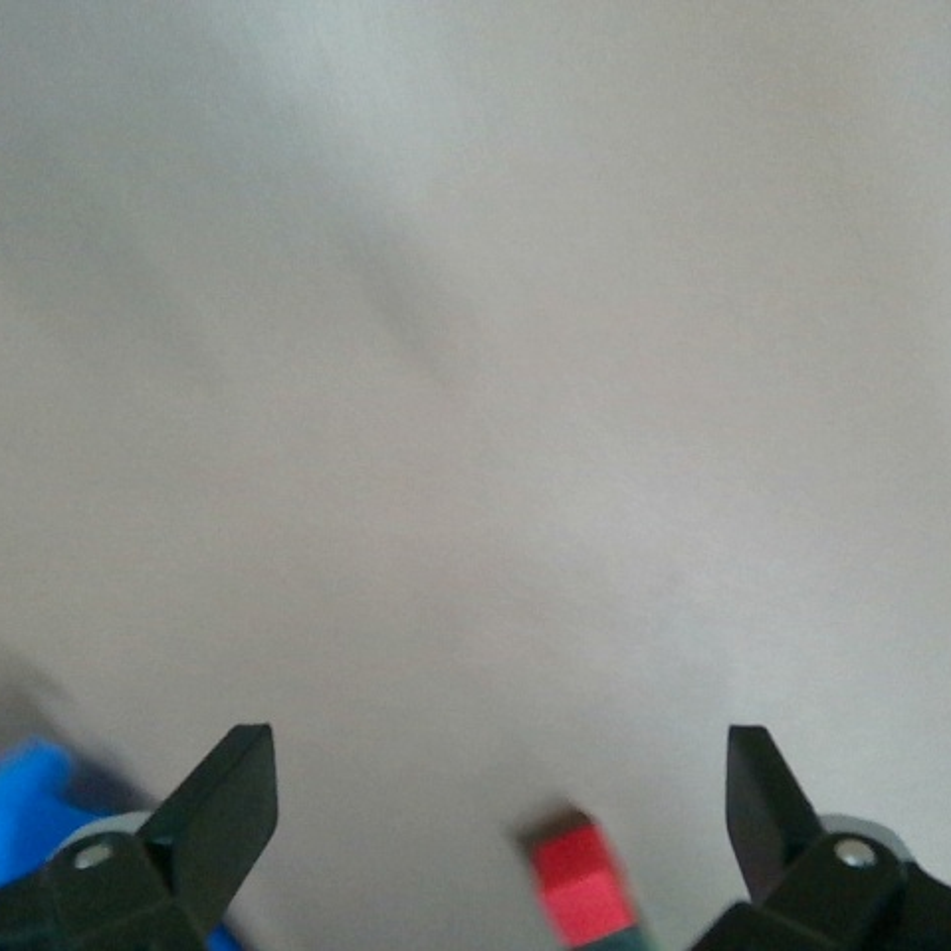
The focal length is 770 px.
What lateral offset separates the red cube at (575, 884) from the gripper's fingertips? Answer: About 0.8 in right.
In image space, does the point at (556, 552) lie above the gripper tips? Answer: Yes.
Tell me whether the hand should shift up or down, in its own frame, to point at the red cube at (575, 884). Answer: It's down.
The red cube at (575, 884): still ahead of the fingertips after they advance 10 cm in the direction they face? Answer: Yes
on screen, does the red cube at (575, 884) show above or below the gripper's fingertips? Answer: In the image, the red cube at (575, 884) is below the gripper's fingertips.
